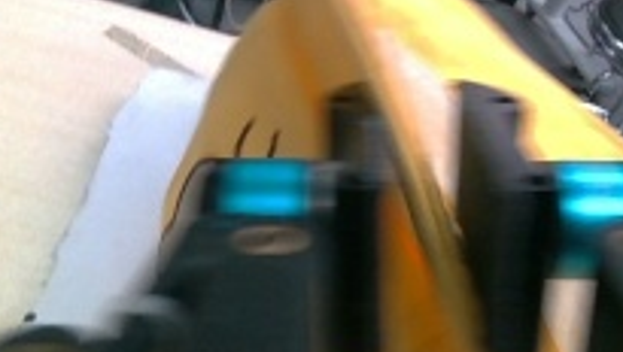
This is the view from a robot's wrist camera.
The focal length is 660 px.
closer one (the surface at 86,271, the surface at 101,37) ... surface at 86,271
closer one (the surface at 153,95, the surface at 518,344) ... surface at 518,344
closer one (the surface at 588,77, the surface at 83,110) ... surface at 83,110
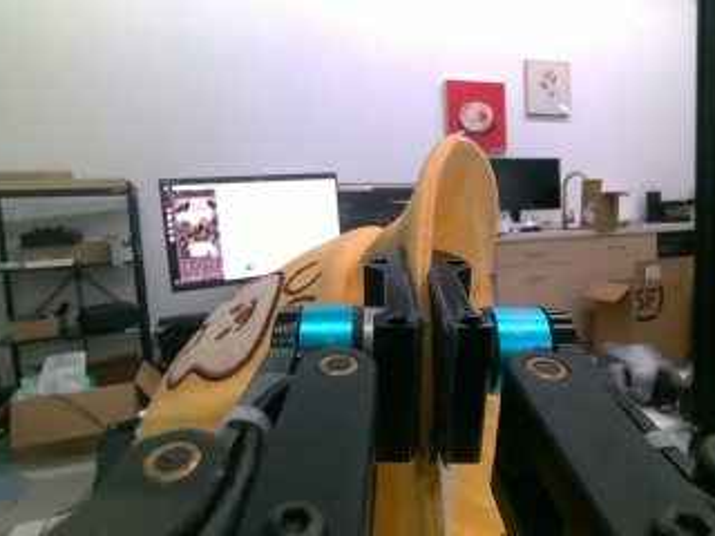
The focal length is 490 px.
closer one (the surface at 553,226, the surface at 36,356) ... surface at 36,356
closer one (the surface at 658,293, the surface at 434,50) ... surface at 658,293
